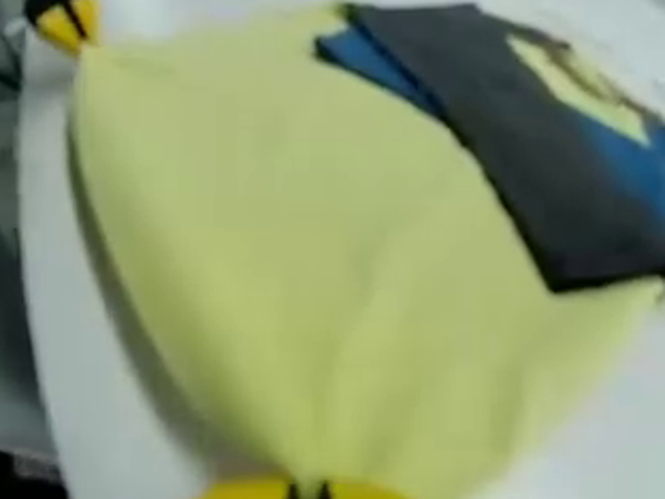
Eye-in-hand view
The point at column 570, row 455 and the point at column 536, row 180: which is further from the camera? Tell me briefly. The point at column 536, row 180 is the more distant one.
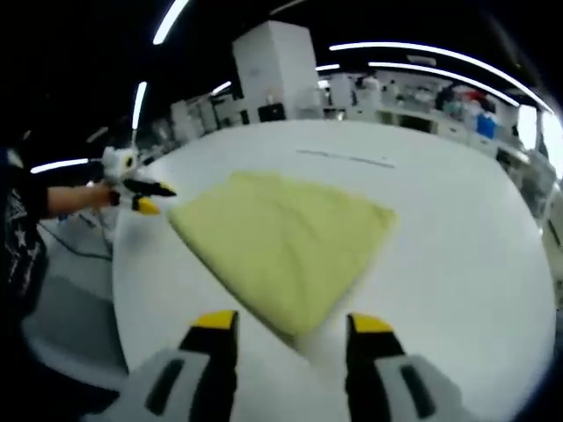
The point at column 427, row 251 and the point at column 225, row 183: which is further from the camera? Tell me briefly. The point at column 225, row 183 is the more distant one.
